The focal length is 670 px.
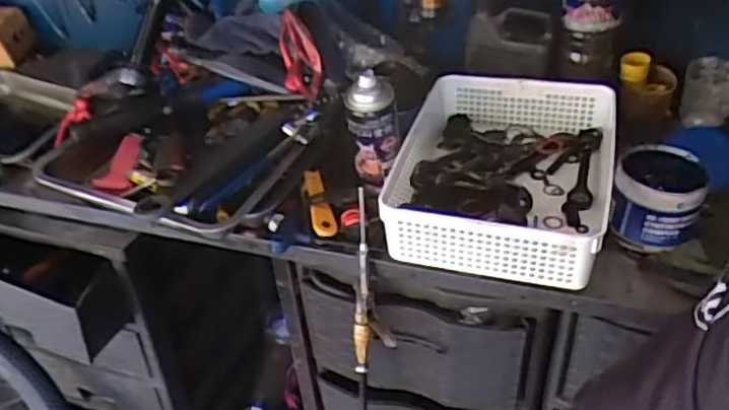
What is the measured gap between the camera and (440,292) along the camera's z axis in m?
0.821

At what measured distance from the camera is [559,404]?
0.928 meters

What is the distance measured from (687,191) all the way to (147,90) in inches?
26.89

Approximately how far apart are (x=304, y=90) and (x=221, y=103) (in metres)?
0.121

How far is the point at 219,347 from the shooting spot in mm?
1490

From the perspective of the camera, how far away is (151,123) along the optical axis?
90.1cm

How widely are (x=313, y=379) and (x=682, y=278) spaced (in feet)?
1.853

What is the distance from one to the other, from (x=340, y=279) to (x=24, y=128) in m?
0.695

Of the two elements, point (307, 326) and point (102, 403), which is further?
point (102, 403)

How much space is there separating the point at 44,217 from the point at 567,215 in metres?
0.759

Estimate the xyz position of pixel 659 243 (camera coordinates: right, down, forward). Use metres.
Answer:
(0.348, 0.045, 0.793)

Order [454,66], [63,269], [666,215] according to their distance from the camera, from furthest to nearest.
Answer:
[63,269] → [454,66] → [666,215]

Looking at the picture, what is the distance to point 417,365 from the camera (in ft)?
2.945

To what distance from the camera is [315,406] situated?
3.709 ft

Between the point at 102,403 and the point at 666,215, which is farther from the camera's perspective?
the point at 102,403

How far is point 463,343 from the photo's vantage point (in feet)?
2.787

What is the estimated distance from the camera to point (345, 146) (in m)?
0.955

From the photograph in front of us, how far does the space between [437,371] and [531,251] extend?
10.38 inches

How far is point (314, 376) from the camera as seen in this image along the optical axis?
1047 mm

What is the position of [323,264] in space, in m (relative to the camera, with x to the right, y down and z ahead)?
(-0.052, 0.075, 0.850)

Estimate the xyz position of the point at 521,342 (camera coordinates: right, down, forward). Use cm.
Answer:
(19.4, 17.1, 83.2)

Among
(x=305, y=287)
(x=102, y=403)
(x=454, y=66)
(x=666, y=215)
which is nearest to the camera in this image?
(x=666, y=215)

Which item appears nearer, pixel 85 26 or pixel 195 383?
pixel 85 26
